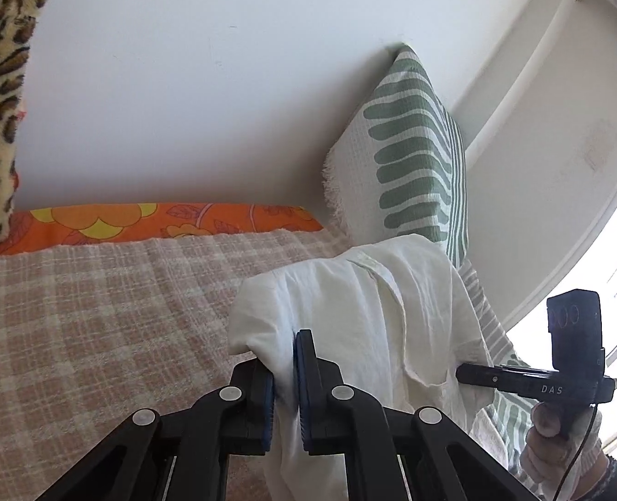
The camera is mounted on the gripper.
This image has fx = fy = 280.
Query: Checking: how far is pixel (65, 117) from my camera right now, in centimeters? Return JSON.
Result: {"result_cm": 19.4}
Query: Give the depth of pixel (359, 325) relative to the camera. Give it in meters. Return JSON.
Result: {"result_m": 0.151}
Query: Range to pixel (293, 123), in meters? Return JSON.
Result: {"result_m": 0.451}
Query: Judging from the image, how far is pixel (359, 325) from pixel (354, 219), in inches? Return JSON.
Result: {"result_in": 15.4}
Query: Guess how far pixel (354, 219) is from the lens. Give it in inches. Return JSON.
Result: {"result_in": 20.7}
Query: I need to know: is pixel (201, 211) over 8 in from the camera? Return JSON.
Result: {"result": true}
